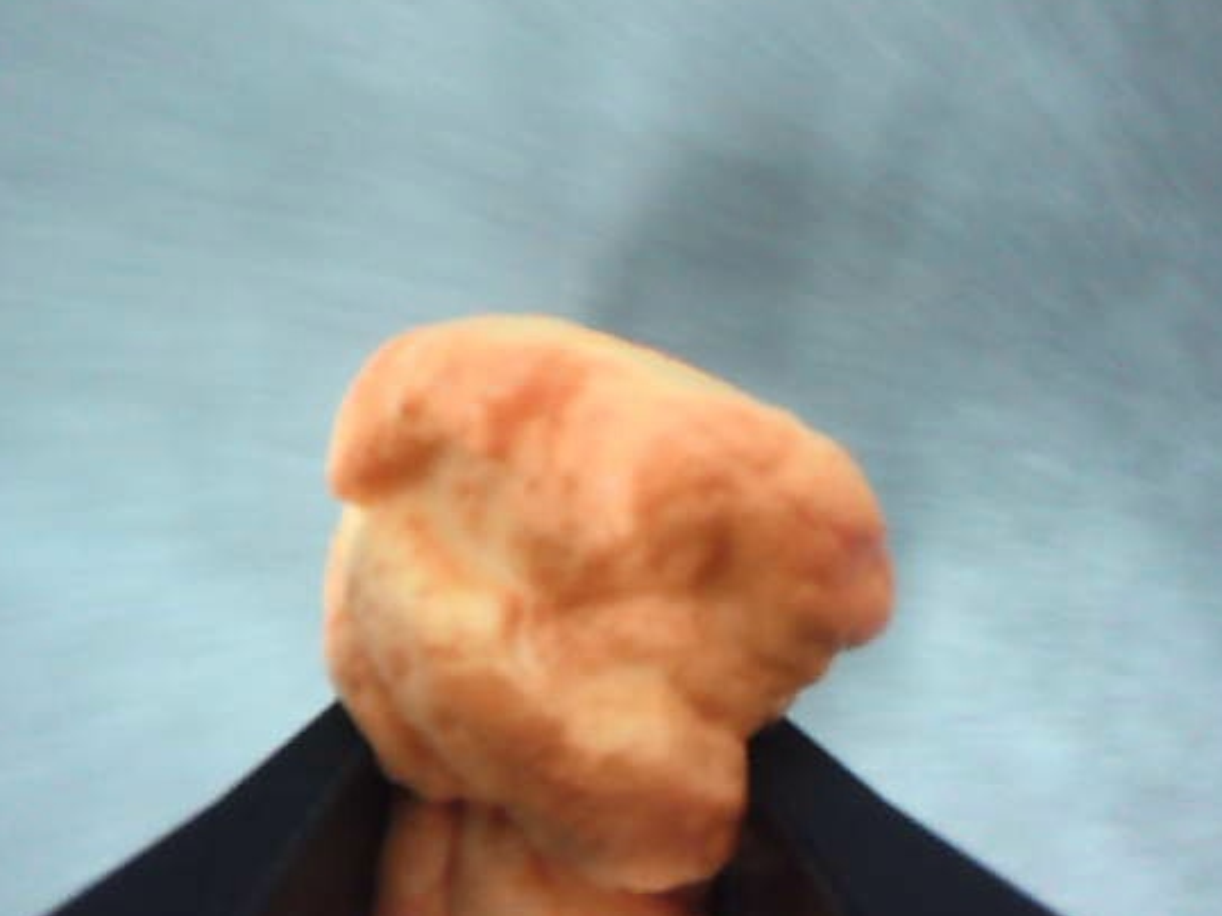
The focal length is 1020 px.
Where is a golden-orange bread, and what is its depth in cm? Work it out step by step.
Pixel: (592, 601)
Edge pixels: (331, 459), (789, 700)
Size in the image = √((789 - 331)² + (700 - 459)²) = 518 px
True size ≈ 4.4 cm
Depth = focal length × true size / size in the image = 1020 × 4.4 / 518 = 8.7 cm
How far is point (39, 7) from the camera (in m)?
0.178
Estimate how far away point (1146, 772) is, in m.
0.161
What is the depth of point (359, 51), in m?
0.168
